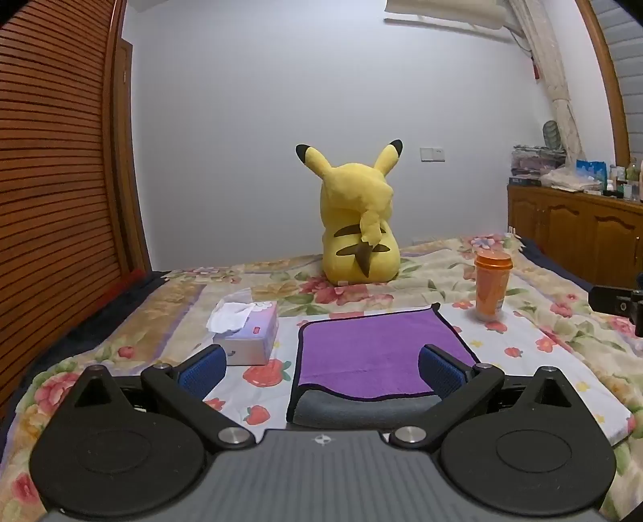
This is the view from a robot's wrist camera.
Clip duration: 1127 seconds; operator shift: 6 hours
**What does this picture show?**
A robot gripper faces a bed with a floral cover, on which sit a yellow plush toy, a tissue box, a purple cloth and an orange cup, with a plain pale wall behind.

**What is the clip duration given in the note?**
1127 seconds

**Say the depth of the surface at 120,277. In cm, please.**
81.7cm

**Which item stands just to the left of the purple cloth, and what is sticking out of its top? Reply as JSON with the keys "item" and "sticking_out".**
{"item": "tissue box", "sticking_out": "white tissue"}

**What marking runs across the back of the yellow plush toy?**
Dark brown stripes

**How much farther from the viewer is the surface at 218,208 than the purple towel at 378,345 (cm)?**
124.9cm

